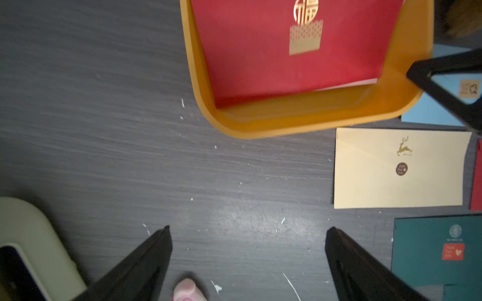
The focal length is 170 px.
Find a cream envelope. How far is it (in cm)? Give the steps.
Pixel: (397, 167)
Edges: (401, 206), (403, 129)
Span in pixels = √((403 - 401)² + (206 - 129)²) = 77 px
Real span ≈ 11.0 cm
Depth = focal length × real span / span in pixels = 170 × 11.0 / 77 = 24.3 cm
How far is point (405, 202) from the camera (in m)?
0.257
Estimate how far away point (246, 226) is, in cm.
23.4
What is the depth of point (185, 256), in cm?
22.9
